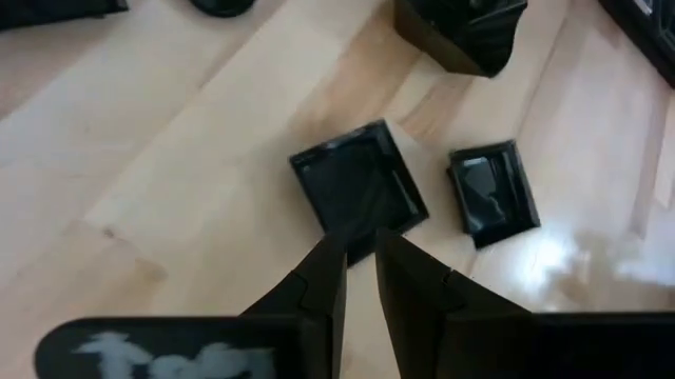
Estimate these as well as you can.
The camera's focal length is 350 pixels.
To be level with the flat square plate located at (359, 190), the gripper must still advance 3.1 inches.
